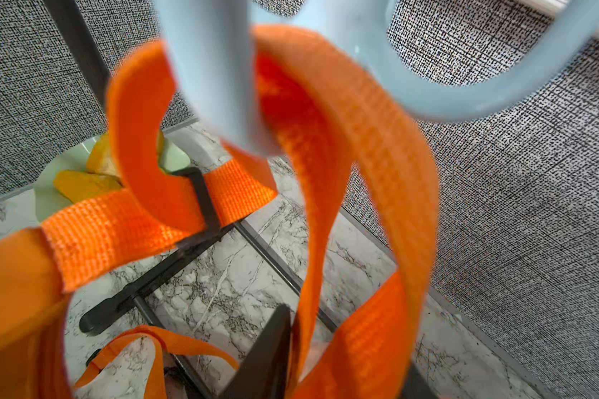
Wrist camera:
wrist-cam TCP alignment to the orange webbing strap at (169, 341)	Left by 23 cm and down by 26 cm.
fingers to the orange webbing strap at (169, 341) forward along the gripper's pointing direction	15 cm.
